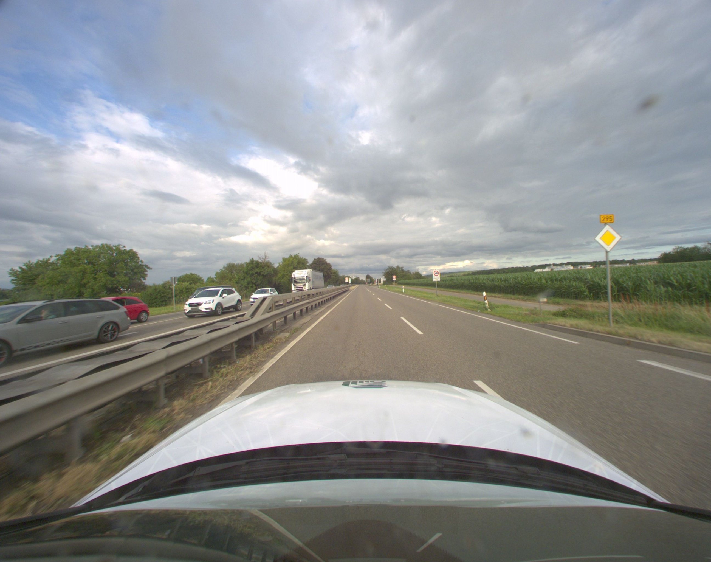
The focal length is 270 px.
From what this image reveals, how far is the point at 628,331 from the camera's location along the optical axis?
263 inches

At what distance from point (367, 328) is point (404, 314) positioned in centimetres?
395

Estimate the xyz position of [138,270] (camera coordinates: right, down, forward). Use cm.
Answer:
(-4869, -185, 5846)

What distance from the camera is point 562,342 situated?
6.46m

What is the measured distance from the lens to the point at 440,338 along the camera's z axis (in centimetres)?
710

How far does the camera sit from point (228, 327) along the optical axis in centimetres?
485

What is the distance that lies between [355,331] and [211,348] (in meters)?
4.57

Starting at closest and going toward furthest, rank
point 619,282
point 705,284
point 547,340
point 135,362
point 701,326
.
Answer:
point 135,362, point 547,340, point 701,326, point 705,284, point 619,282

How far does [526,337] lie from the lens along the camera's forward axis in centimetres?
720

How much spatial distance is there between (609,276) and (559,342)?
1628 cm

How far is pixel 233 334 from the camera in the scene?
5.15 metres

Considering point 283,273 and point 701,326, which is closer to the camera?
point 701,326

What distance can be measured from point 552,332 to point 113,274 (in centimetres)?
8026

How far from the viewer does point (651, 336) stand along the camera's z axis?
6.04m

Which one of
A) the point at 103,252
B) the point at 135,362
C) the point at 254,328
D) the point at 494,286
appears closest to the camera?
the point at 135,362

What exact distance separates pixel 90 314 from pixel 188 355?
6984mm

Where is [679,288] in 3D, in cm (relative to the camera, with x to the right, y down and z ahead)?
(1736, 47, 1449)

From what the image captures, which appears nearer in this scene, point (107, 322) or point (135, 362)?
point (135, 362)

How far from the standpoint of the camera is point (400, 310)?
572 inches

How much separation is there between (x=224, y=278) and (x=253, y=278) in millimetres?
37736

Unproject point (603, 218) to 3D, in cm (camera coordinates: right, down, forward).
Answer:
(697, -171, 764)

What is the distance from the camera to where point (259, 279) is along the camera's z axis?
149 feet

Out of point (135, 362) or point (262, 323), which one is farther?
point (262, 323)
